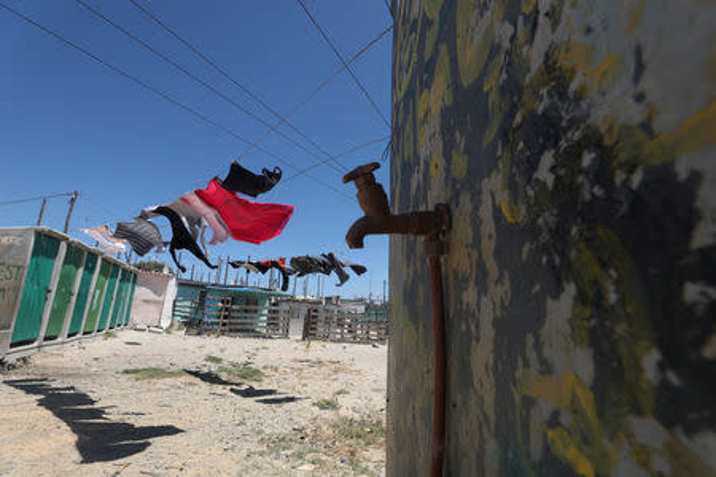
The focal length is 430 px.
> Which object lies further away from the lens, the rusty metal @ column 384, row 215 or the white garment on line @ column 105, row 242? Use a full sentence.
Given the rusty metal @ column 384, row 215 and the white garment on line @ column 105, row 242, the farther one from the lens is the white garment on line.
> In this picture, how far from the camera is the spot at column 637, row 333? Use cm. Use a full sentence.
The estimated depth of the spot at column 637, row 333 from the camera is 38.2 cm.
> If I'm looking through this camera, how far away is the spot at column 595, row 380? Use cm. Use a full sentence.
The camera is separated from the spot at column 595, row 380 by 39.5 cm.
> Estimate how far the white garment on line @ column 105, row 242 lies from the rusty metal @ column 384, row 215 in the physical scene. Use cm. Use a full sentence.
The actual distance between the rusty metal @ column 384, row 215 and the white garment on line @ column 105, row 242 is close to 353.6 cm.
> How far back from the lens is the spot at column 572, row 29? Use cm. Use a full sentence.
Seen from the camera, the spot at column 572, row 29 lies at a depth of 41.7 cm.
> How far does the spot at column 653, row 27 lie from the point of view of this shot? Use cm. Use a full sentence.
Along the camera's viewing axis, the spot at column 653, row 27 is 38.3 cm out.
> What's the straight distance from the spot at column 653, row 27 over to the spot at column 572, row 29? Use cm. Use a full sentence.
A straight line from the spot at column 653, row 27 to the spot at column 572, row 29 would be 6.7 cm long.
